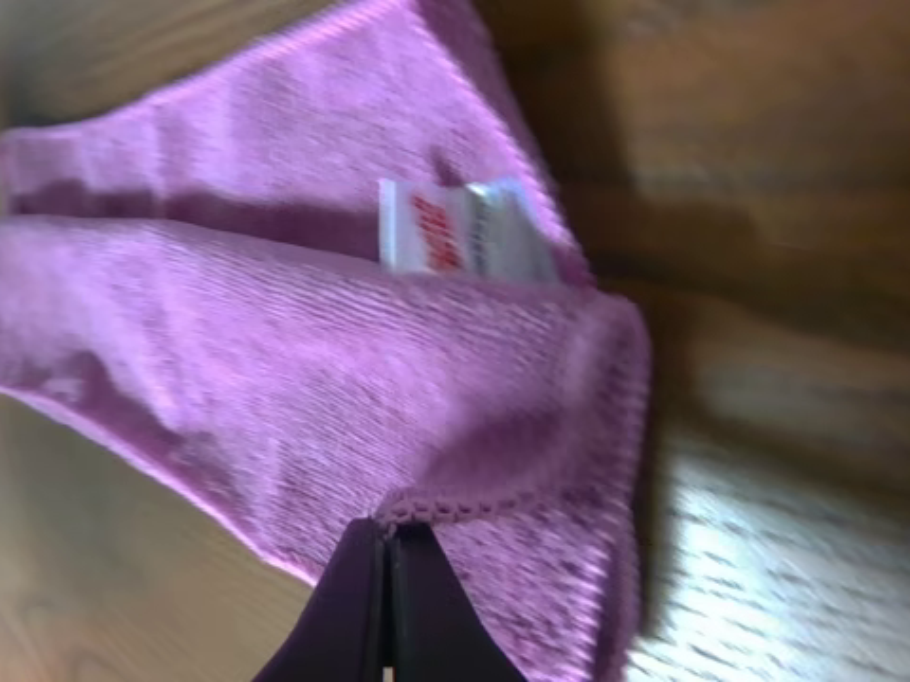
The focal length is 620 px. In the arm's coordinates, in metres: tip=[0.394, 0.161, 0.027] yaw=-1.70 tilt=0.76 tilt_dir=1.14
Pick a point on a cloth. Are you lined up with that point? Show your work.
Cloth: pixel (328, 391)
Going straight down, the gripper lands at: (461, 512)
Offset right in the picture ≈ -0.045 m
Offset up in the picture ≈ 0.010 m
Picture right, in the arm's axes = (cos(yaw), sin(yaw)) = (cos(-1.70), sin(-1.70)) = (-0.129, -0.992)
Picture up, in the arm's axes = (-sin(yaw), cos(yaw)) = (0.992, -0.129)
Move = offset right · picture right + offset up · picture up = -0.045 · (-0.129, -0.992) + 0.010 · (0.992, -0.129) = (0.016, 0.043) m
Target = tip + move = (0.394, 0.161) + (0.016, 0.043) = (0.410, 0.204) m
Length of the move = √(0.016² + 0.043²) = 0.046 m
Lined up (within 0.02 m)? 0.046 ≥ 0.02, so no
